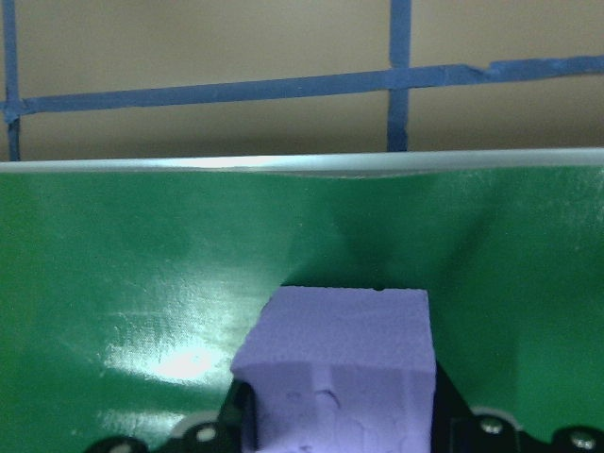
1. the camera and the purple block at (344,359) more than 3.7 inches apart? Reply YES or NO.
YES.
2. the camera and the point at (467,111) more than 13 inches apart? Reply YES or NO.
NO.
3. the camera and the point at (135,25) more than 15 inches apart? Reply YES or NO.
NO.
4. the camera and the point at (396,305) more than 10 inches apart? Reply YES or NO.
NO.
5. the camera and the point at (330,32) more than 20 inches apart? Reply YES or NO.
NO.
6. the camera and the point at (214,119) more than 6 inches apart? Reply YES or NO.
YES.
